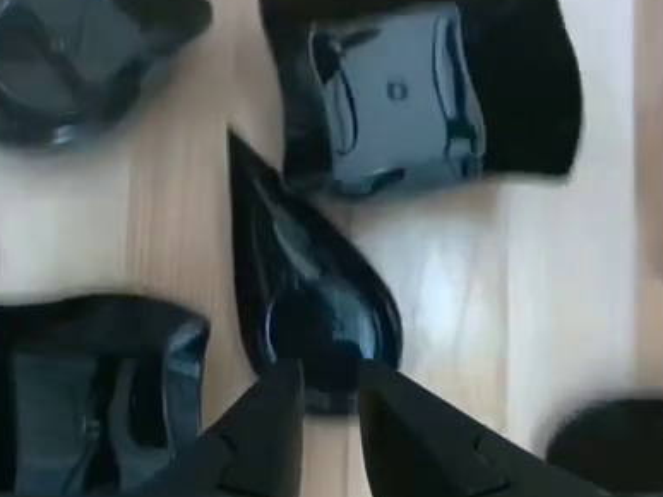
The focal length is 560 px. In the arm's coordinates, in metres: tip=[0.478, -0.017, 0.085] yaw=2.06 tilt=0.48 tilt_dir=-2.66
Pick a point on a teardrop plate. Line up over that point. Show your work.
Teardrop plate: at (312, 300)
Where the gripper would land: (309, 368)
Offset right in the image ~ 0.001 m
Offset up in the image ~ 0.022 m
Image right, in the arm's axes = (cos(yaw), sin(yaw)) = (cos(2.06), sin(2.06)) = (-0.470, 0.883)
Image up, in the arm's axes = (-sin(yaw), cos(yaw)) = (-0.883, -0.470)
Move = offset right * image right + offset up * image up = 0.001 * (-0.470, 0.883) + 0.022 * (-0.883, -0.470) = (-0.020, -0.009) m
Target = tip + move = (0.478, -0.017) + (-0.020, -0.009) = (0.458, -0.026) m
Distance to move = sqrt((-0.020)**2 + (-0.009)**2) = 0.022 m
Lined up before the move (within 0.02 m)? 0.022 >= 0.02, so no
